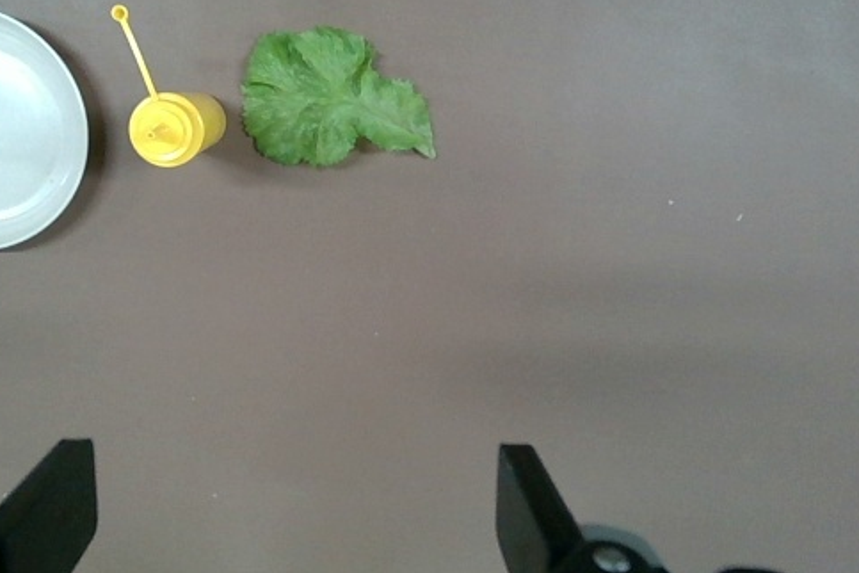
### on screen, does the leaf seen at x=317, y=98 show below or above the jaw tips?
above

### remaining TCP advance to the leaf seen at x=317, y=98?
42.0 cm

